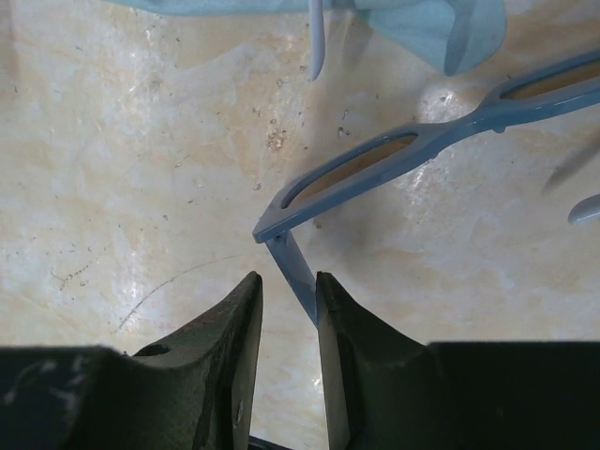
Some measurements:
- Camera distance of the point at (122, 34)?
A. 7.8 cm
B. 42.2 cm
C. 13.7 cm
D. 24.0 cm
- C
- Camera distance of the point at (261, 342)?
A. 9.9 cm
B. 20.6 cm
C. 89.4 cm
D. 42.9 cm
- B
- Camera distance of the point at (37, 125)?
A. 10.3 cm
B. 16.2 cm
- B
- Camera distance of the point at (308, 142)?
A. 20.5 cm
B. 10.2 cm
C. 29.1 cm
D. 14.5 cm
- D
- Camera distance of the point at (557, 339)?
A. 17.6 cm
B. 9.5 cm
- A
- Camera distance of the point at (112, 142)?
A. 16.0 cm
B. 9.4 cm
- A
